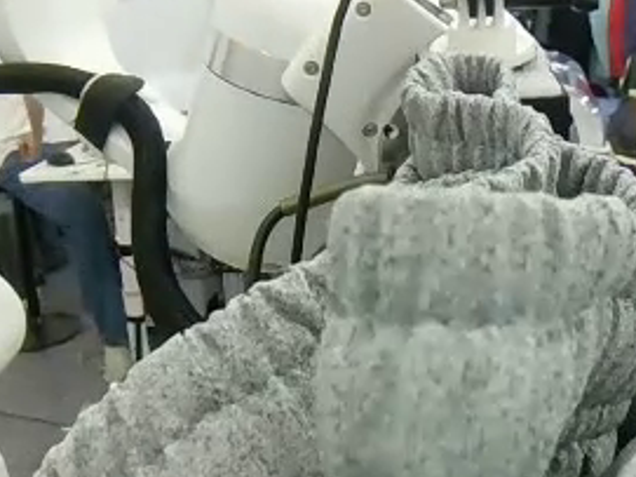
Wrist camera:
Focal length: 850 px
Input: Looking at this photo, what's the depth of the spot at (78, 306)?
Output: 352.9cm.
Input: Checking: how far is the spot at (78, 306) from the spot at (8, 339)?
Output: 282.4cm.
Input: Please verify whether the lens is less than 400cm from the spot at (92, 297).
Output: Yes.
